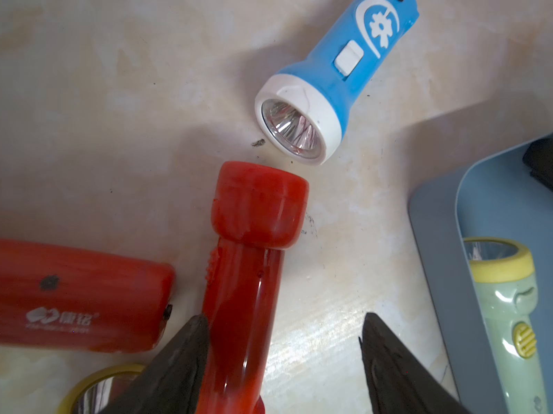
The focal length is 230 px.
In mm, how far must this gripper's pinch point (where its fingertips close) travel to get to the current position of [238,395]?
30

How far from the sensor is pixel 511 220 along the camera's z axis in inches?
7.18

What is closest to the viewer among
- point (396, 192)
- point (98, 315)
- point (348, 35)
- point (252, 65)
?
point (98, 315)

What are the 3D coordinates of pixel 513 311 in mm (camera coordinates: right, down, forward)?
(137, 57, 133)

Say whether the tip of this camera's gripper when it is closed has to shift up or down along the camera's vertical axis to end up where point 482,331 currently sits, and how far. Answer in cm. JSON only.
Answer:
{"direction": "down", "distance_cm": 1.8}

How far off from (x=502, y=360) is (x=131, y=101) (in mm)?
250

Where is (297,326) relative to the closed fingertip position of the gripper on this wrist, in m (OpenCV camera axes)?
(0.011, 0.021, 0.047)

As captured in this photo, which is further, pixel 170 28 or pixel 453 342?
pixel 453 342

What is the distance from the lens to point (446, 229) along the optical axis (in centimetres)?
13.1

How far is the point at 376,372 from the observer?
0.09 m

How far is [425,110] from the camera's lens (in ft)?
0.54

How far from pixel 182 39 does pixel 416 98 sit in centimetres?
15.9

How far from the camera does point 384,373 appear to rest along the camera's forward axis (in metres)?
0.08

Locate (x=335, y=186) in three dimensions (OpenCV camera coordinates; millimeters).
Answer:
(39, -13, 150)

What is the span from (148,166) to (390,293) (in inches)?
6.61

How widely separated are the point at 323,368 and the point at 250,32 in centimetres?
19.9

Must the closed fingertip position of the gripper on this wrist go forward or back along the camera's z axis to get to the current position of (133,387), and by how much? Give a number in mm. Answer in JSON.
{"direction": "back", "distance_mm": 33}

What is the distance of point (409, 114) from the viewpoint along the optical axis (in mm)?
162

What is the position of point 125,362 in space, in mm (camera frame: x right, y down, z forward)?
(-77, 75, 123)

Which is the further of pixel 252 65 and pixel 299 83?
pixel 252 65

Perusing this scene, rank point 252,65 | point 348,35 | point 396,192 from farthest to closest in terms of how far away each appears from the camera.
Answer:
point 396,192, point 252,65, point 348,35

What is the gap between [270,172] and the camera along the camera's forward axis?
0.320ft

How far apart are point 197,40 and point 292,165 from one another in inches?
3.41

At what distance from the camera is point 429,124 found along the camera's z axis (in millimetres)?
166

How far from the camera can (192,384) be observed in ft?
0.28

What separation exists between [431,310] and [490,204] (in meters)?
0.09

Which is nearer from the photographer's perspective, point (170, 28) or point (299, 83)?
point (299, 83)
